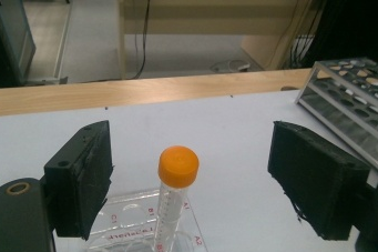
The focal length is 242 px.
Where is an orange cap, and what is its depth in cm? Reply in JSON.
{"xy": [177, 167], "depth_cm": 12.1}
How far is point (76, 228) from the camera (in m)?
0.070
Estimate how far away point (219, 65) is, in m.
1.958
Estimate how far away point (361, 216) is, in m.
0.067
